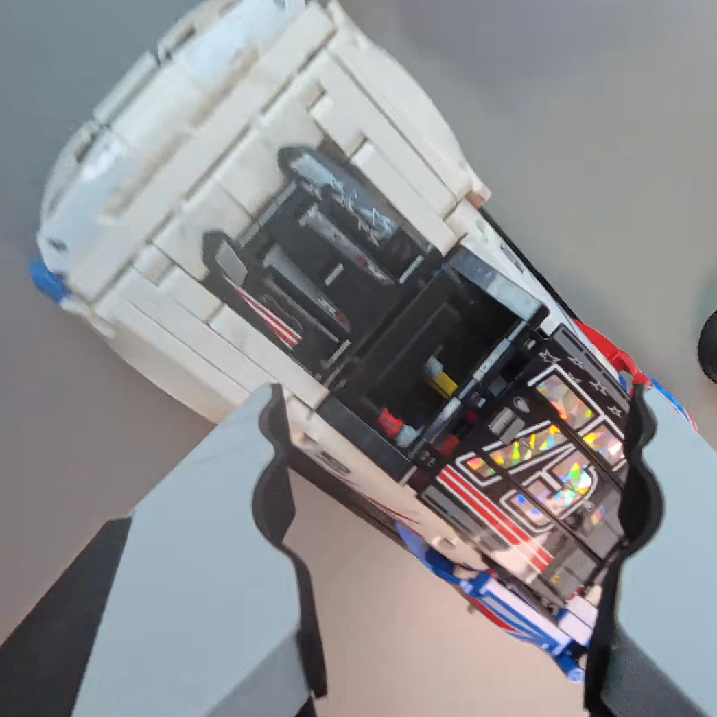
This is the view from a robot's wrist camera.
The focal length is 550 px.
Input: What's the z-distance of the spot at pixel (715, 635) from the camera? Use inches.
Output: 2.3 in from the camera.
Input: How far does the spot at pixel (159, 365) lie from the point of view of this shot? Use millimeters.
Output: Somewhere near 177 mm.
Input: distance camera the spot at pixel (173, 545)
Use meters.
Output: 0.087 m or so.
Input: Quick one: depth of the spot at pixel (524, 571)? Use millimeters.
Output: Its depth is about 175 mm.
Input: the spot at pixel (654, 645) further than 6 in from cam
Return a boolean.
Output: False
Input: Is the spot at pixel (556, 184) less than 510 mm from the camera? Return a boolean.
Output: True
